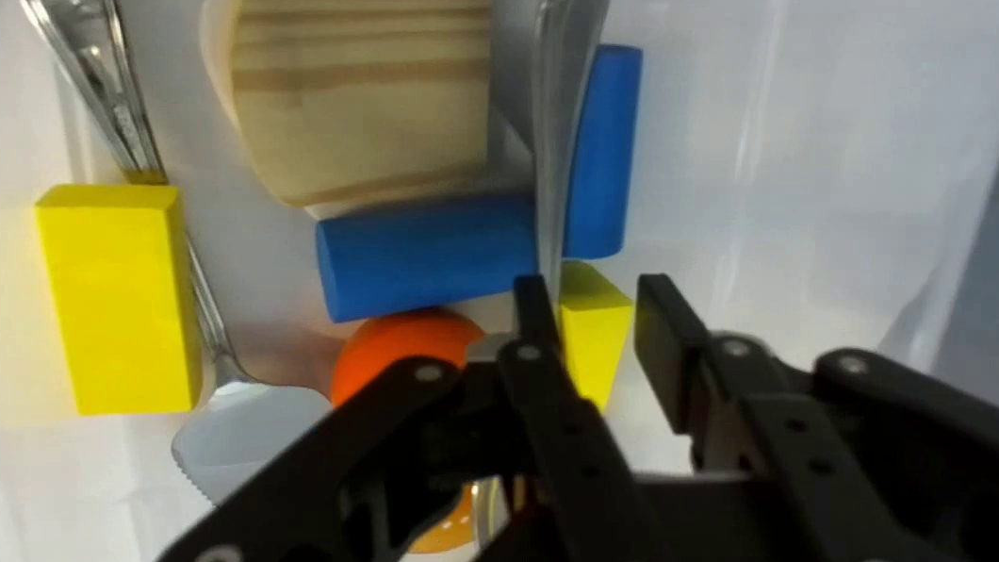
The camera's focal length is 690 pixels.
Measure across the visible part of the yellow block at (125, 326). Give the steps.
True span ≈ 6.5 cm
Edges: (105, 185), (137, 412)
Span in the image = √((137 − 105)² + (412 − 185)²) = 229 px
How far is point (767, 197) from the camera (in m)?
0.285
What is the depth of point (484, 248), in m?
0.201
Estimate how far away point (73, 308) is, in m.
0.176
